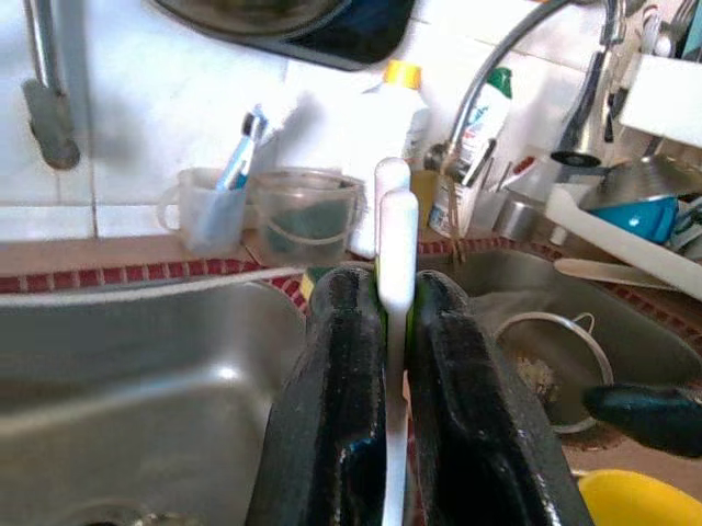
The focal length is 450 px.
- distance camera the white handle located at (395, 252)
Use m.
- roughly 0.085 m
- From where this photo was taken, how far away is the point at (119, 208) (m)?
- roughly 0.451 m
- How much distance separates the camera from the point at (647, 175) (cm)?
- roughly 69.9 cm
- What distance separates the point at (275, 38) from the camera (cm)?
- roughly 41.7 cm
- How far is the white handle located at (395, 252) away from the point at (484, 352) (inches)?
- roughly 1.0 in
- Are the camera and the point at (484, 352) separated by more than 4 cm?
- yep
